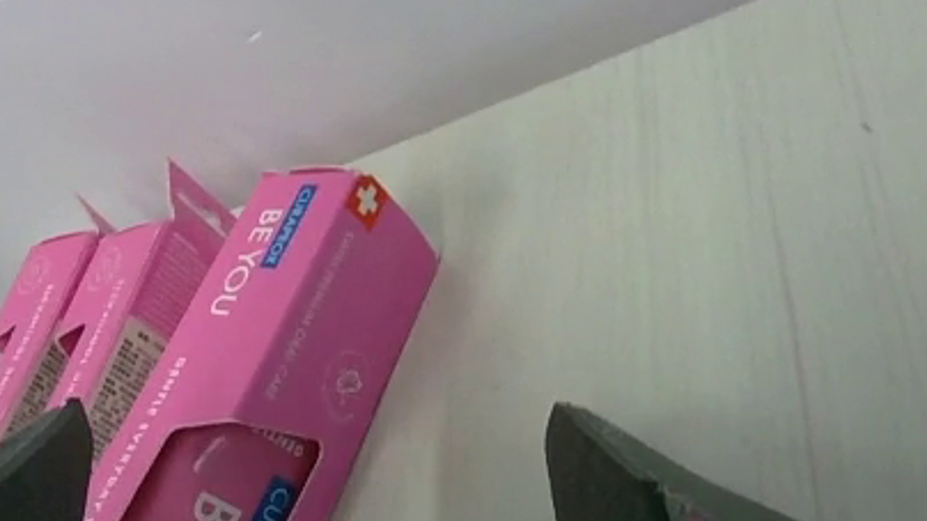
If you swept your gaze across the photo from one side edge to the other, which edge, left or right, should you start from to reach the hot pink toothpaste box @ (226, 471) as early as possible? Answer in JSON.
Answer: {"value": "left"}
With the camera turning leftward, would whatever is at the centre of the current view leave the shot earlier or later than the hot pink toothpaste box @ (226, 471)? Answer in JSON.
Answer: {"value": "earlier"}
